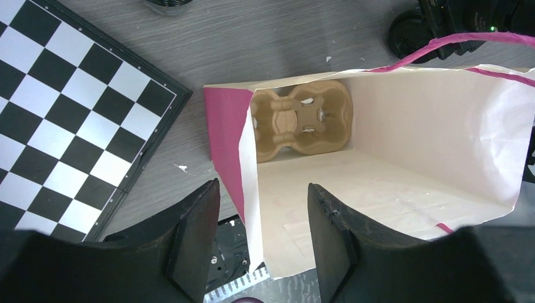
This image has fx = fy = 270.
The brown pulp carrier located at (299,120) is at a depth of 41.0 cm.
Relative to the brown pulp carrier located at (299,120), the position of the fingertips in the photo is lower.
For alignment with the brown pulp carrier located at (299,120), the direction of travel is right.
